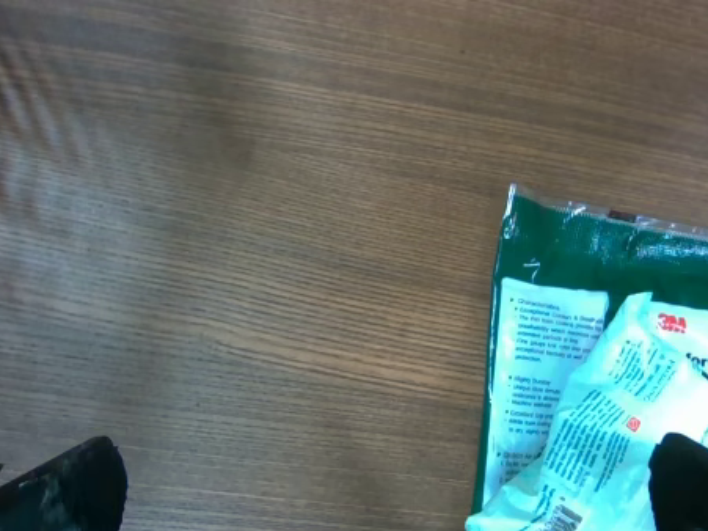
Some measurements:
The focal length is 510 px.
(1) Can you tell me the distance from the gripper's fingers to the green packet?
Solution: 7.4 inches
